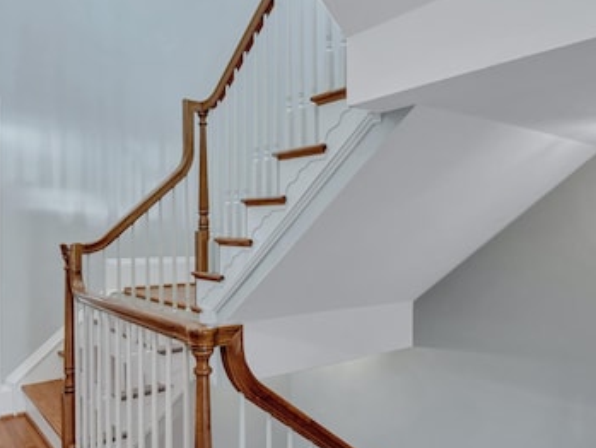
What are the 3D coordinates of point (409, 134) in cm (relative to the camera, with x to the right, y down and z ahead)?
(37, -31, 177)

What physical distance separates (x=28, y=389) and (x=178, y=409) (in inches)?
40.0

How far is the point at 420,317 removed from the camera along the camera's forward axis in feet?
11.4

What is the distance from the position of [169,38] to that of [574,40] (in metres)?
3.32

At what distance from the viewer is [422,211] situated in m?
2.37

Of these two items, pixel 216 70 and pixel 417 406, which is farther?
pixel 216 70

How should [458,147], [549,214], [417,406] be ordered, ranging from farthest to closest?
[417,406], [549,214], [458,147]

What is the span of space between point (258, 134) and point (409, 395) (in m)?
2.14

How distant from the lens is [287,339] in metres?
2.76

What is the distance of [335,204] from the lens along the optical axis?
77.0 inches

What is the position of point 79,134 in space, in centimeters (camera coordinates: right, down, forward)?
(-156, -64, 337)

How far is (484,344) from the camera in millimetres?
3139

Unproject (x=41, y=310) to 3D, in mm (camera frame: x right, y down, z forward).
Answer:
(-1755, 591, 3194)

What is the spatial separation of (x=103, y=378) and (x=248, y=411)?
190 centimetres

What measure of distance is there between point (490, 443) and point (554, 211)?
4.58 feet

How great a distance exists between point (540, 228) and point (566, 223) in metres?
0.13

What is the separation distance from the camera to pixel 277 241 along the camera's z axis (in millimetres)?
2126

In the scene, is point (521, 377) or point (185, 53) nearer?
point (521, 377)

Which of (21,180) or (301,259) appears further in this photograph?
(21,180)

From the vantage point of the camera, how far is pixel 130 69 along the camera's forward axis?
364cm

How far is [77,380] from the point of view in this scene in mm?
2215

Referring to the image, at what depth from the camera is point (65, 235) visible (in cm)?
332

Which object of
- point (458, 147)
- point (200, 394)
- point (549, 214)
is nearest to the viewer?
point (200, 394)
